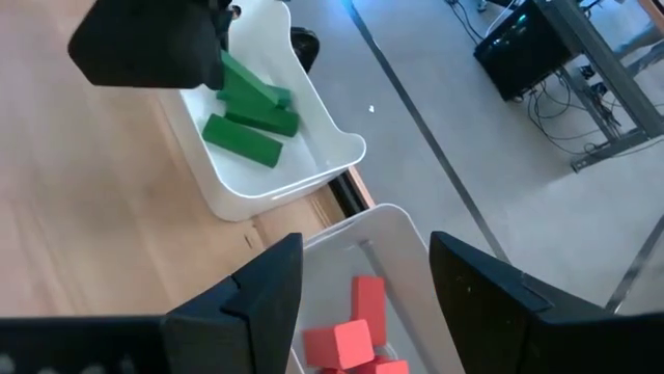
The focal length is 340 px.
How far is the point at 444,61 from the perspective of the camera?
2241 mm

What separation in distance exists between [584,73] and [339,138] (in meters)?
2.999

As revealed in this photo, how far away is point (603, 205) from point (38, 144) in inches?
123.00

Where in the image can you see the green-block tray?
(310, 178)

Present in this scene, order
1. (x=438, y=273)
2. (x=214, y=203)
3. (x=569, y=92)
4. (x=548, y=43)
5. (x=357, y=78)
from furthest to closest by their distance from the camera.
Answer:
(x=569, y=92), (x=548, y=43), (x=357, y=78), (x=214, y=203), (x=438, y=273)

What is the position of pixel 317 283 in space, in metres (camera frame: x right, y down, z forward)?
(-0.018, 0.090, 0.320)

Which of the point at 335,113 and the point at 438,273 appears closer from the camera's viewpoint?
the point at 438,273

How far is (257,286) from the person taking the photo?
0.070m

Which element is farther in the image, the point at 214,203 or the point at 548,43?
the point at 548,43

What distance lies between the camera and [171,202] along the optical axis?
11.51 inches

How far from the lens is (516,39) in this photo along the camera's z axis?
2272 millimetres

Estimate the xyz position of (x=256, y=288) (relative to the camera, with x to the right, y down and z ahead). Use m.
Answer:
(-0.016, 0.020, 0.069)

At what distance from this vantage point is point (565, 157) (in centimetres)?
249.9

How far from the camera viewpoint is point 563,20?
2078 millimetres

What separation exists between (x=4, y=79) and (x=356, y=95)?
4.978 ft

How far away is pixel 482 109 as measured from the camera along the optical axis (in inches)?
87.62

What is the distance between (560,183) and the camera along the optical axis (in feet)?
7.578

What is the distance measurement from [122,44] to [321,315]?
254 millimetres
